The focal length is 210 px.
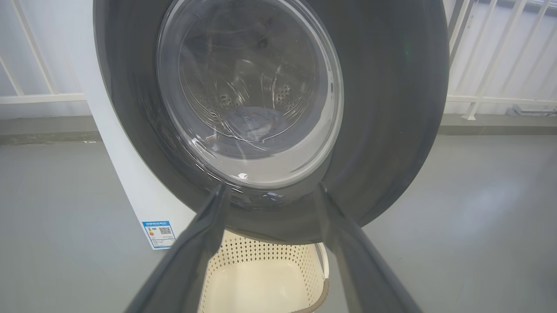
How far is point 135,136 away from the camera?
1.187 ft

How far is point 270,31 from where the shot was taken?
14.16 inches

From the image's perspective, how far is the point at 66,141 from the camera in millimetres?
1019

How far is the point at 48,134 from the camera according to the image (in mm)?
951

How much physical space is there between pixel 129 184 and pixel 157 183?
0.059 metres

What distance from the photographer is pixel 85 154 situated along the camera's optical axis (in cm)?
93.5

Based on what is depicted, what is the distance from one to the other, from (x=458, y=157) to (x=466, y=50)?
2.103 ft

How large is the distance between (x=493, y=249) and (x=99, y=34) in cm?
105.7

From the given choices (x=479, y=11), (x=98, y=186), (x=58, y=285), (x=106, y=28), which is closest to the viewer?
(x=106, y=28)

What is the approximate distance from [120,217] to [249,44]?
0.678 meters

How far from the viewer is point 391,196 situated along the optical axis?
25.0 centimetres

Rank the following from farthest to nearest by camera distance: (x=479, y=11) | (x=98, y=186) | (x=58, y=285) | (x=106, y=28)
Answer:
(x=479, y=11), (x=98, y=186), (x=58, y=285), (x=106, y=28)

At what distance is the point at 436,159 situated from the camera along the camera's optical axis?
1065mm

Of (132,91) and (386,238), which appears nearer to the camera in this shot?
(132,91)

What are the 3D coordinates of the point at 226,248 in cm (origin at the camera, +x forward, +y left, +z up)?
(52.2, 13.0, -24.1)

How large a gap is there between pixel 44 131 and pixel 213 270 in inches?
45.06

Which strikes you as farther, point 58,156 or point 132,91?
point 58,156

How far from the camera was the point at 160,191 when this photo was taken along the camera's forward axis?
1.519 feet

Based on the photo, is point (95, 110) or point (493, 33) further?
point (493, 33)

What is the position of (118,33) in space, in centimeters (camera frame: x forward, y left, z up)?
(28.2, 22.4, 16.6)

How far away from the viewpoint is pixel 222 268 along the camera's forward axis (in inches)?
20.86

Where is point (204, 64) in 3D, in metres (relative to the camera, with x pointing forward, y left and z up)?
(0.381, 0.135, 0.159)

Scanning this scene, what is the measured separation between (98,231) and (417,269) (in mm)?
926
